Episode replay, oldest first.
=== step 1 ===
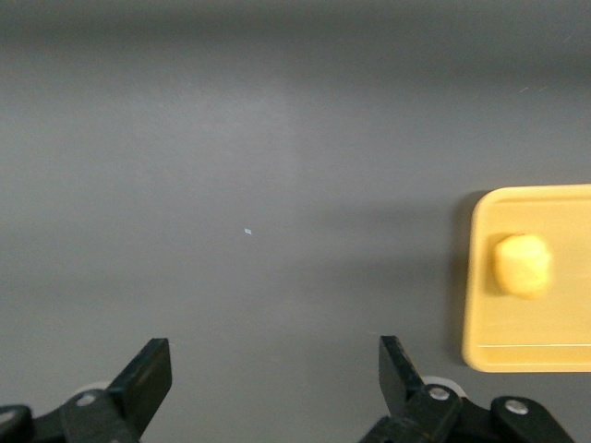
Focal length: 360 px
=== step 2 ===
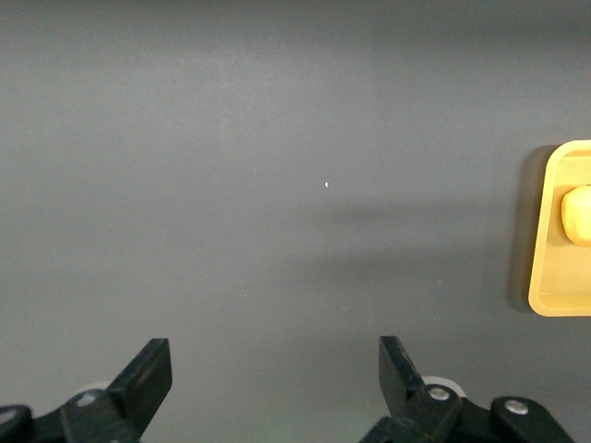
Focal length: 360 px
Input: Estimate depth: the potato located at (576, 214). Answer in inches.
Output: 19.3
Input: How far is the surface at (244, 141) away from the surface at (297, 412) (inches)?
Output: 18.5
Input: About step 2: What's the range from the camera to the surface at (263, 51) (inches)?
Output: 19.1
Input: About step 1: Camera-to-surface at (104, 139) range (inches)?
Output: 19.2
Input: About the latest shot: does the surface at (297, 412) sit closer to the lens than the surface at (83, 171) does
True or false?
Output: False
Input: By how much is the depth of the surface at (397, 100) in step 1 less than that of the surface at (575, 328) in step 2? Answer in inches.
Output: 4.6
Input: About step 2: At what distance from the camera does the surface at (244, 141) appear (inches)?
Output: 20.3
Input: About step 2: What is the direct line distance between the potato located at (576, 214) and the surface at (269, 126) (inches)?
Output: 17.5
